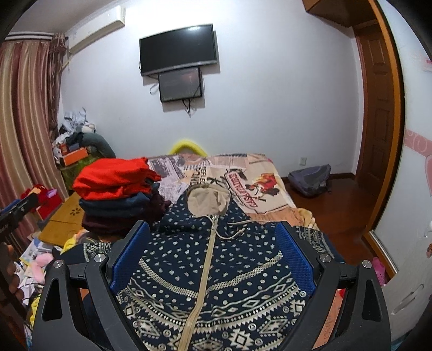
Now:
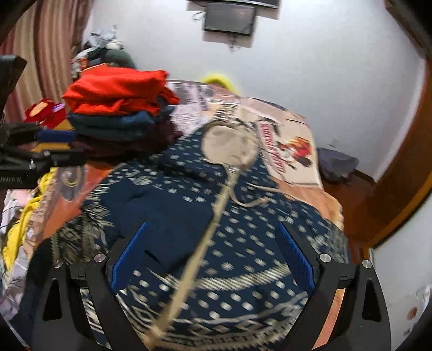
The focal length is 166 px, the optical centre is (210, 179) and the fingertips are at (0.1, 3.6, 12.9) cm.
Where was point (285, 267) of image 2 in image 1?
[266, 264]
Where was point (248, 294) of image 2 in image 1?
[244, 285]
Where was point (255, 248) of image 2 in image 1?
[242, 260]
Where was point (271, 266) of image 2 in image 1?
[256, 266]
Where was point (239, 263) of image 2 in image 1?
[233, 270]
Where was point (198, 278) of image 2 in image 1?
[208, 287]
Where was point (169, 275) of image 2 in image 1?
[189, 291]
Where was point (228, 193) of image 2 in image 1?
[216, 234]
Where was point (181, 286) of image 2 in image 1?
[199, 295]
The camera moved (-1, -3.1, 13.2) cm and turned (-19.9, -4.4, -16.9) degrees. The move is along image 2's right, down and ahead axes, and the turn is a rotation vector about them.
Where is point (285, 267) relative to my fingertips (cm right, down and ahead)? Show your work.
In image 1: (266, 264)
Lens distortion: significant, but it mostly cancels in the depth
With the camera's turn undone = (266, 264) rotated by (19.9, 4.4, 16.9) degrees = (256, 214)
Parallax in y = 214 - 267 = -53 px
Pixels from centre = 214 - 179 = 35 px
Depth = (focal length · move down - pixels from centre · move ahead) / parallax = (166 · (-3.1) - 35 · 13.2) / (-53) = (-514.6 - 462) / (-53) = -976.6 / (-53) = 18.4 cm
Right of the camera ≈ 10.1 cm
Down from the camera ≈ 11.8 cm
Offset = (right, down, depth) - fingertips = (10.1, 11.8, 18.4) - (0.1, 3.6, 12.9) = (10.0, 8.2, 5.5) cm
Between the fingers? no
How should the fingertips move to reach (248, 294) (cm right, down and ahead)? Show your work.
In image 1: (244, 285)
Lens distortion: significant, but it mostly cancels in the depth
With the camera's turn undone = (244, 285) rotated by (19.9, 4.4, 16.9) degrees = (231, 224)
Parallax in y = 224 - 294 = -70 px
Pixels from centre = 224 - 179 = 45 px
Depth = (focal length · move down - pixels from centre · move ahead) / parallax = (166 · (-3.1) - 45 · 13.2) / (-70) = (-514.6 - 594) / (-70) = -1108.6 / (-70) = 15.8 cm
Right of the camera ≈ 4.5 cm
Down from the camera ≈ 13.6 cm
Offset = (right, down, depth) - fingertips = (4.5, 13.6, 15.8) - (0.1, 3.6, 12.9) = (4.4, 10.0, 2.9) cm
Between the fingers? no
